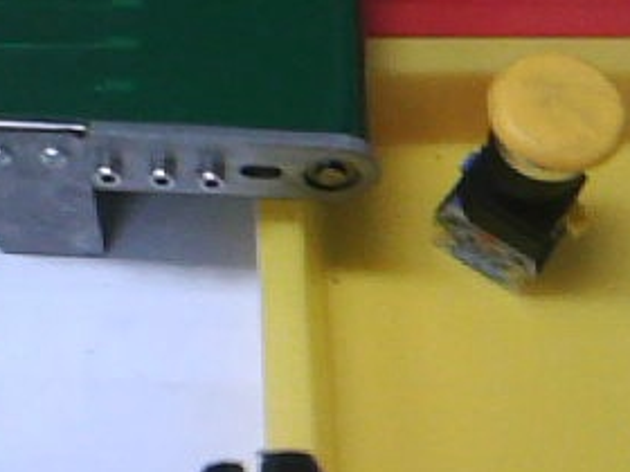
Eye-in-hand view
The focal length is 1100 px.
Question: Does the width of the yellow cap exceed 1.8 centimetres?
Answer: Yes.

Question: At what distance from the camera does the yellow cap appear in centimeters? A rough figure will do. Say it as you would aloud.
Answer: Thirty centimetres.

